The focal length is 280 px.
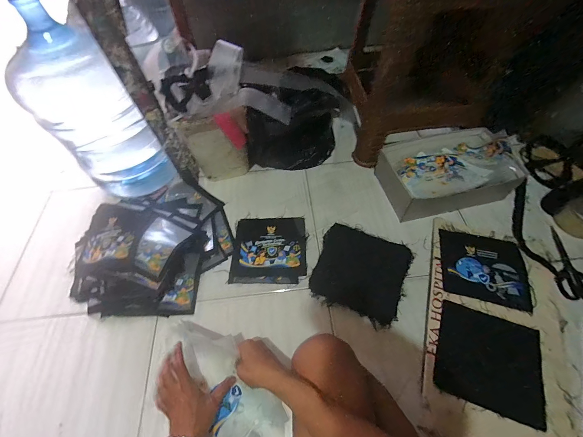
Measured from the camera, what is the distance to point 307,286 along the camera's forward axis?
0.632 metres

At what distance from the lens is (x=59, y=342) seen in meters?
0.599

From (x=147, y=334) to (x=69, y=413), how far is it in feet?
0.608

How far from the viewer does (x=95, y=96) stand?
22.68 inches

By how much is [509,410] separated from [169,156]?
88.9cm

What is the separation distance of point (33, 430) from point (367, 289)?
70.4 centimetres

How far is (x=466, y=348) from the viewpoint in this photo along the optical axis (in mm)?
527

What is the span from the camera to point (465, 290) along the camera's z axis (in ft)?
1.975

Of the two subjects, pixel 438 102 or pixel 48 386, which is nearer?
pixel 48 386

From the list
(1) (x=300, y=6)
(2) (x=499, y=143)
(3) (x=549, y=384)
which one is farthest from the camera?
(1) (x=300, y=6)

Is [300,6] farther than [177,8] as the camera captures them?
Yes

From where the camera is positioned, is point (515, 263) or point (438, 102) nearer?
point (515, 263)

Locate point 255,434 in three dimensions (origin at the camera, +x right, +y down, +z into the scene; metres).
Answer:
(-0.065, 0.393, 0.499)

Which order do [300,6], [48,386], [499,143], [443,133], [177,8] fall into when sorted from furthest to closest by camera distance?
[300,6] > [177,8] > [443,133] > [499,143] > [48,386]

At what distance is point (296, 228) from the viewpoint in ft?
2.384

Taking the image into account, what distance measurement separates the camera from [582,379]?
495 millimetres

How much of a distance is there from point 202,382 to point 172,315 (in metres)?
0.160

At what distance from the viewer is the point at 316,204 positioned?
76.3 centimetres

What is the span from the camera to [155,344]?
1.936ft

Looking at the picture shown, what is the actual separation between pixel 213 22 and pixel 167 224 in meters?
0.802

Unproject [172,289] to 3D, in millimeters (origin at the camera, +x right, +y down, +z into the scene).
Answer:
(-275, 164, 637)

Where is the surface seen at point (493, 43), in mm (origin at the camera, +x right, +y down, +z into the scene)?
(459, -398, 624)

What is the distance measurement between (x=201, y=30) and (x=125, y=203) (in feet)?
2.347
